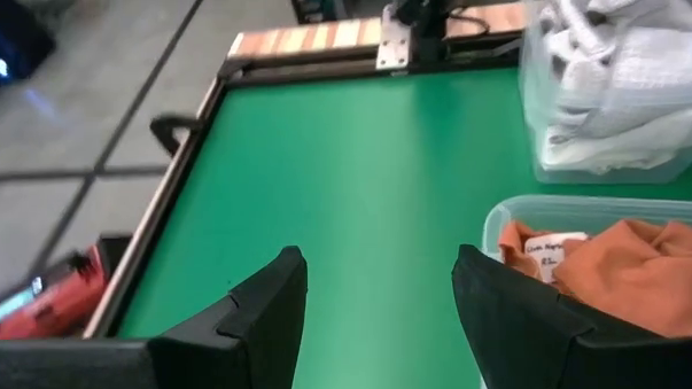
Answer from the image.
### Relative to the camera, is pixel (x=489, y=372) farther off than pixel (x=46, y=325)? (Y/N)
N

### How far from the camera would you say pixel (x=117, y=332) is?
436 millimeters

### Which one's further back, pixel (x=298, y=147) or pixel (x=642, y=249)?
pixel (x=298, y=147)

### Is pixel (x=149, y=164) out past 4000 millimeters from the camera? (Y/N)
N

### At what distance from the camera does pixel (x=118, y=236) appear?
1146 millimeters

### Measure the straight-line distance from pixel (x=489, y=372) to pixel (x=46, y=325).
1347 millimeters

